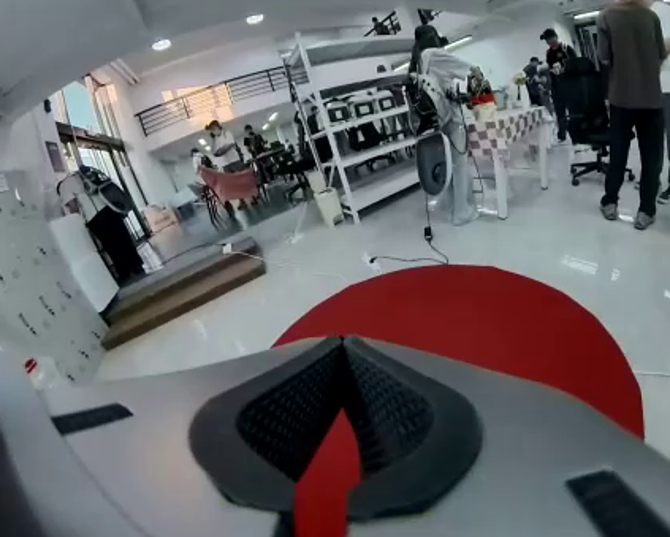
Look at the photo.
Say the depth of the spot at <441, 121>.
1.27 meters
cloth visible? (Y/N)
Y
